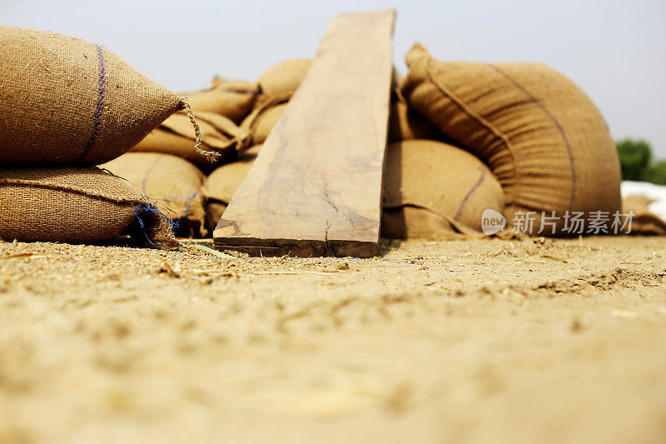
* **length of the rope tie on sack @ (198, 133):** 0.15 m
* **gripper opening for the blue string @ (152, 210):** 0.07 m
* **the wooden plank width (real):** 0.29 m
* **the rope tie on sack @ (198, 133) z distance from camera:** 1.48 m
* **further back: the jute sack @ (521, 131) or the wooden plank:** the jute sack
